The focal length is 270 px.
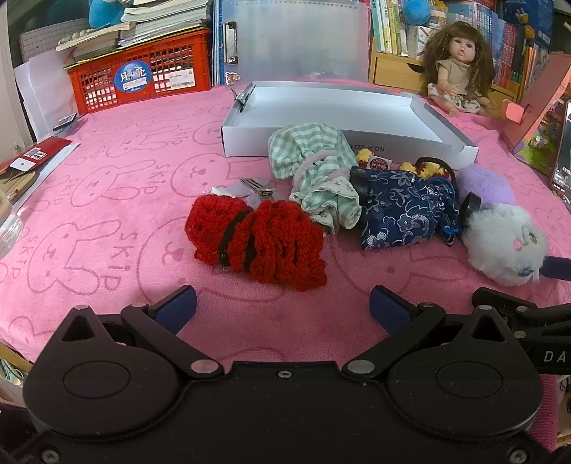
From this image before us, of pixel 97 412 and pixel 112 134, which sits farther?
pixel 112 134

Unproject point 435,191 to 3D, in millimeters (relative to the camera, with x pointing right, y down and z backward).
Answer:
(117, -27, -182)

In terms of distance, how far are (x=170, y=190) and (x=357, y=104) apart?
13.15 inches

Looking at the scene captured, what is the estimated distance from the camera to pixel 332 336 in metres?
0.134

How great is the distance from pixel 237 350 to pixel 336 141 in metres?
0.158

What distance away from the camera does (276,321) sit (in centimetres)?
14.1

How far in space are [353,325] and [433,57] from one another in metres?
0.611

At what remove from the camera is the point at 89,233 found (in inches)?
7.34

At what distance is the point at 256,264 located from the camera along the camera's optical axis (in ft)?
0.450

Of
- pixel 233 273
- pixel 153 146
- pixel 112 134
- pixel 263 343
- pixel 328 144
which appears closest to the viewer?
pixel 263 343

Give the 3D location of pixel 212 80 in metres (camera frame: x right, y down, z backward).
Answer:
(-0.163, -0.326, -0.520)

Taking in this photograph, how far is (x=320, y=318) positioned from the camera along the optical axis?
0.143m

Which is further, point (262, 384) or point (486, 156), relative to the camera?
point (486, 156)

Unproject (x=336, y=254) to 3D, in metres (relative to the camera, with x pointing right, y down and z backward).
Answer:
(0.035, 0.020, -0.175)

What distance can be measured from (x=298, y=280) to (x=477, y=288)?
12.1 centimetres

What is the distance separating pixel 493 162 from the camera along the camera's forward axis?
0.973 ft

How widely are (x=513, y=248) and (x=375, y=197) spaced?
0.109m

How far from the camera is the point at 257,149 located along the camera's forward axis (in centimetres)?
26.2

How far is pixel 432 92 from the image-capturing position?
45.6 centimetres

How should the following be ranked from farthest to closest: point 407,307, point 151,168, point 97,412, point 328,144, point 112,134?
1. point 112,134
2. point 151,168
3. point 328,144
4. point 407,307
5. point 97,412

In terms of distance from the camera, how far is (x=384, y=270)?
0.543 ft

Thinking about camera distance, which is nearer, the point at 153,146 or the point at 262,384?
the point at 262,384

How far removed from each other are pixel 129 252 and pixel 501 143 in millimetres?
577
